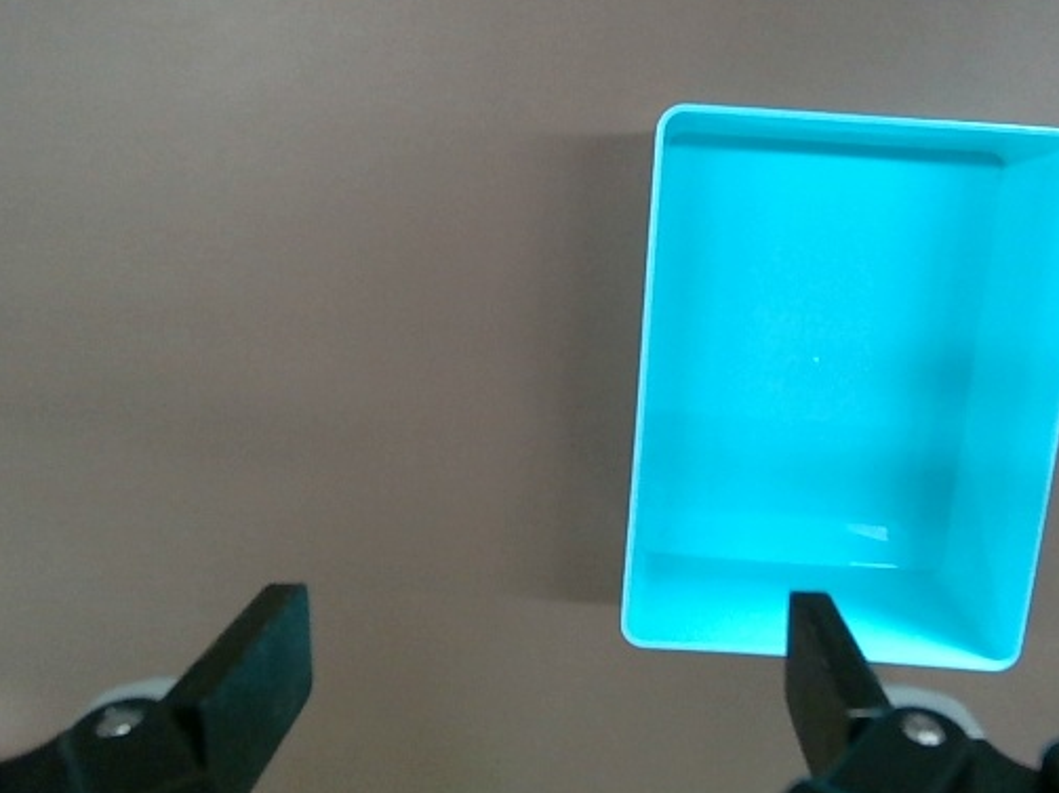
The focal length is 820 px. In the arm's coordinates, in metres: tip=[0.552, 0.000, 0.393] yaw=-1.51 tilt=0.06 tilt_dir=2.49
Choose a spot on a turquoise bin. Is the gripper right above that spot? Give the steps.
Turquoise bin: at (868, 278)
Where the gripper would land: (611, 301)
Error right in the picture ≈ 0.173 m
Error up in the picture ≈ 0.014 m
Picture right, in the arm's axes = (cos(yaw), sin(yaw)) = (cos(-1.51), sin(-1.51)) = (0.061, -0.998)
Picture up, in the arm's axes = (-sin(yaw), cos(yaw)) = (0.998, 0.061)
Move = error right · picture right + error up · picture up = 0.173 · (0.061, -0.998) + 0.014 · (0.998, 0.061) = (0.025, -0.172) m
Target = tip + move = (0.552, 0.000) + (0.025, -0.172) = (0.577, -0.172) m
Distance to move = √(0.025² + (-0.172)²) = 0.174 m
Lined up (within 0.02 m)? 0.174 ≥ 0.02, so no
